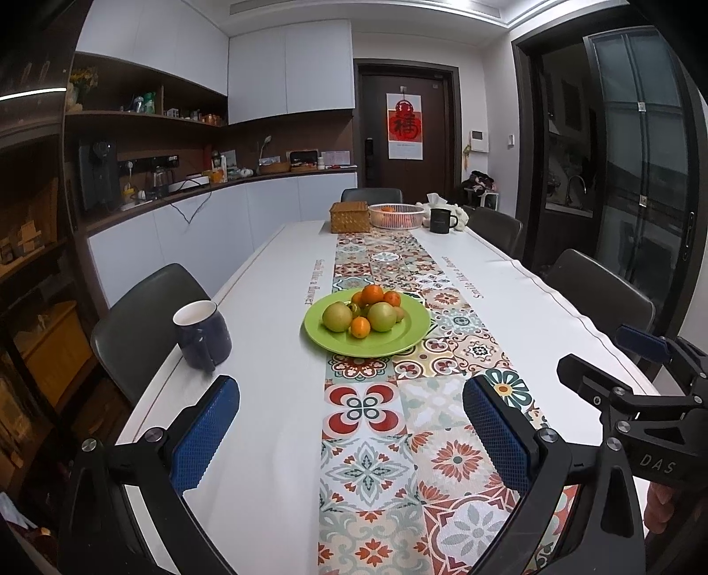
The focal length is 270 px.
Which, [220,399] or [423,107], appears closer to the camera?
[220,399]

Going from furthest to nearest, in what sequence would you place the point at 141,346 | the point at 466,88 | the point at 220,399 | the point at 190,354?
the point at 466,88 → the point at 141,346 → the point at 190,354 → the point at 220,399

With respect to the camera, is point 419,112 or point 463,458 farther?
point 419,112

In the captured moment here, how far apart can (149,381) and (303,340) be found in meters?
0.306

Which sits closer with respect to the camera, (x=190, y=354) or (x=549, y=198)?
(x=190, y=354)

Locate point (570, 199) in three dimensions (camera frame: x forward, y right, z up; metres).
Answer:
(2.114, 2.412, 1.112)

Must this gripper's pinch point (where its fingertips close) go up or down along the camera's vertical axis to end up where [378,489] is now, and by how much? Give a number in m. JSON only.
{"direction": "down", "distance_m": 0.155}

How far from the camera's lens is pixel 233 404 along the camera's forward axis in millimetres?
103

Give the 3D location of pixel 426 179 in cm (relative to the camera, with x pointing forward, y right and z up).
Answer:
(238.7, 73.7, 117.9)

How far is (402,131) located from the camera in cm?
216.5

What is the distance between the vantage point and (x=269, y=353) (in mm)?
427

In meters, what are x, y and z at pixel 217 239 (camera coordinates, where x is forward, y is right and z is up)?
(1.503, -0.823, 0.374)

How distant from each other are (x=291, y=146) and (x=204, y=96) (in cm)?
90.9

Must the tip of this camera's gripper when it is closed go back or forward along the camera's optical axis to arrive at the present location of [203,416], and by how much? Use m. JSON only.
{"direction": "back", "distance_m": 0.052}

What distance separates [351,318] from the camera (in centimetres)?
45.3

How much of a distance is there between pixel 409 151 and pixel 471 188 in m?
0.686

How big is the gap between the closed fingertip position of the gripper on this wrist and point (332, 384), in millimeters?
248

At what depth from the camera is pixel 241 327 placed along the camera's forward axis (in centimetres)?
49.7

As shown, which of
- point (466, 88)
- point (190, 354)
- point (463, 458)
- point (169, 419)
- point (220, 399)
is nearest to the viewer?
point (220, 399)

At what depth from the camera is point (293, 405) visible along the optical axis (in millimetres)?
329

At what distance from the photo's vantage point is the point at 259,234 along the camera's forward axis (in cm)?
213.6

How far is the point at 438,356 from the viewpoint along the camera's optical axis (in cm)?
40.4

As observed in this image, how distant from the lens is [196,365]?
14.40 inches

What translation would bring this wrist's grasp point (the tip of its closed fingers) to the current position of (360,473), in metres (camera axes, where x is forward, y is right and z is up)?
(0.112, 0.011, -0.146)

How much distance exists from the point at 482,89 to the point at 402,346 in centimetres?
272.9

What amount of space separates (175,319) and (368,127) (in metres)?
2.462

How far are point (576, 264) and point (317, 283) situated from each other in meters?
0.701
